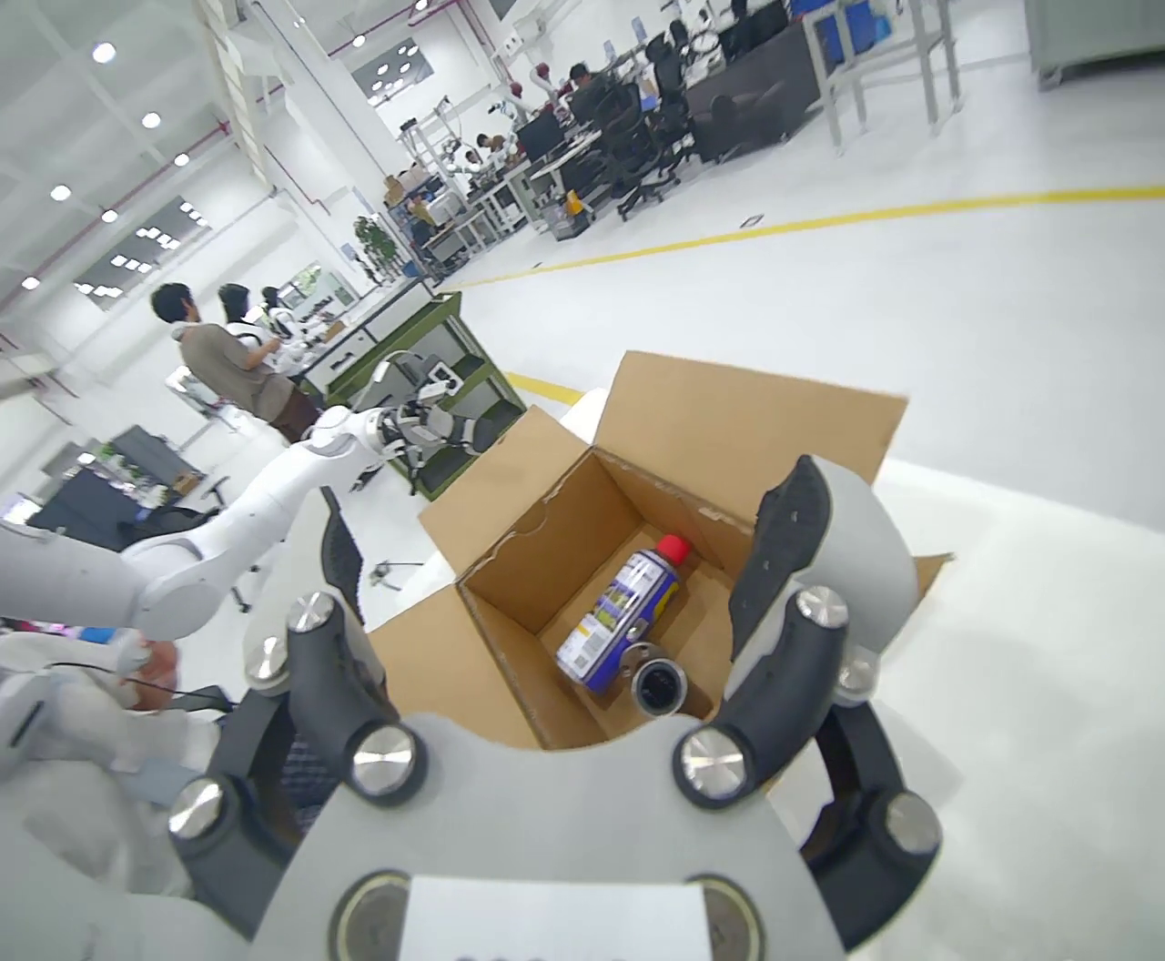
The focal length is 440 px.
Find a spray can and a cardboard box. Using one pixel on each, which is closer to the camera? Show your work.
Spray can: pixel (637, 599), depth ≈ 46.8 cm
Cardboard box: pixel (535, 529), depth ≈ 53.6 cm
Comparison: 46.8 < 53.6
Closer to the camera: spray can
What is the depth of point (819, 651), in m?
0.07
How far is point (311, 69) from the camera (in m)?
4.54
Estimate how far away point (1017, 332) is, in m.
1.17
